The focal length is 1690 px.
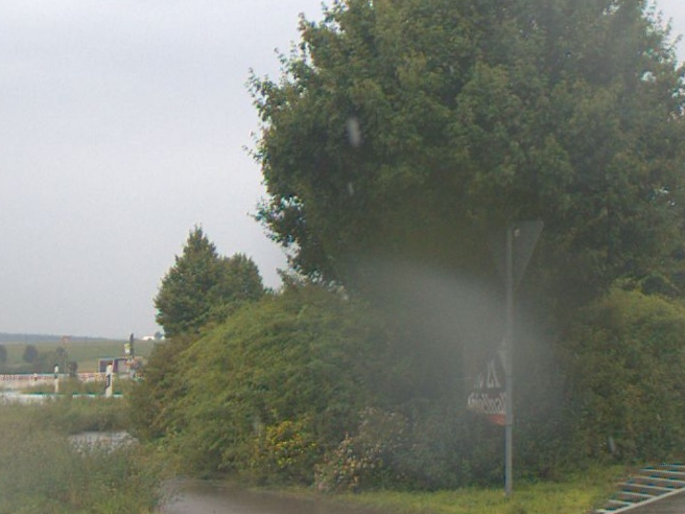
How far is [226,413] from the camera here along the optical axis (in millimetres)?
22641

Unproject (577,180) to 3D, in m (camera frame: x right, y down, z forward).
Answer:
(2.39, -0.74, 17.57)

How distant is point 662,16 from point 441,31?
8.98 ft

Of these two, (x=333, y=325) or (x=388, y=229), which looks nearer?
(x=388, y=229)

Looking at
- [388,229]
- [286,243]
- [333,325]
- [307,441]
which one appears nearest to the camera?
[388,229]

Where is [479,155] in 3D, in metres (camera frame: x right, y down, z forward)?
(1.36, -0.97, 17.12)

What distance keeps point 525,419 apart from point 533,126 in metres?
3.42

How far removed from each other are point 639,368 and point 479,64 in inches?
213

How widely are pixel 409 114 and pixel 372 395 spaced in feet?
16.6

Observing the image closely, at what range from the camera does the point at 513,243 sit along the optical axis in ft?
57.2

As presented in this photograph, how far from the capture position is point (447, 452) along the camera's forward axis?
1881 centimetres

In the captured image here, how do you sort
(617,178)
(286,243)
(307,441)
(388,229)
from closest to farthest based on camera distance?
(617,178) < (388,229) < (307,441) < (286,243)

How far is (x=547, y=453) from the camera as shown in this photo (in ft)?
62.6

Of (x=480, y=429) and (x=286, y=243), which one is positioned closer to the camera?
(x=480, y=429)

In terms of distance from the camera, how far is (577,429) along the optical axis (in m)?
19.6

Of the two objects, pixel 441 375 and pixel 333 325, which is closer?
pixel 441 375

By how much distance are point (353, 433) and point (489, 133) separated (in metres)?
4.27

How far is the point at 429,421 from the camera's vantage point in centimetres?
1923

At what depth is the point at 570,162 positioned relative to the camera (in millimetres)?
16848

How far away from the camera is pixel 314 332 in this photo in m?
22.3

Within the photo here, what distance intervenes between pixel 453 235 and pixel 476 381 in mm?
1600

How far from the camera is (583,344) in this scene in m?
21.4

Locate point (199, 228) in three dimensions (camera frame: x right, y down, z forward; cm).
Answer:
(-650, -125, 7663)
